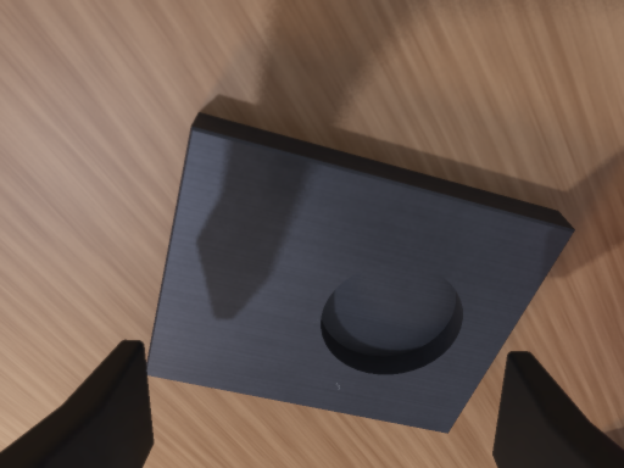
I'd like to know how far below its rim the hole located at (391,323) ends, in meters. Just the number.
0.006
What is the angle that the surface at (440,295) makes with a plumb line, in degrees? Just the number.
90
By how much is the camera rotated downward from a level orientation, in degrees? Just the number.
60
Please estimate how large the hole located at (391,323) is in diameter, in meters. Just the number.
0.031
